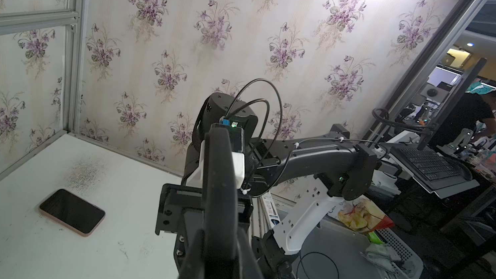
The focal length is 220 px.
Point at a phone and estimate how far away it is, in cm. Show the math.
Pixel: (63, 207)
Edges: (47, 198), (97, 225)
Apparent size = √((97 − 47)² + (225 − 198)²) = 57 px
Physical size ≈ 15.1 cm
Depth = focal length × physical size ÷ apparent size = 220 × 15.1 ÷ 57 = 58.3 cm
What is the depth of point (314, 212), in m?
0.505
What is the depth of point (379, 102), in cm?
74.0
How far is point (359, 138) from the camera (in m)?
0.797
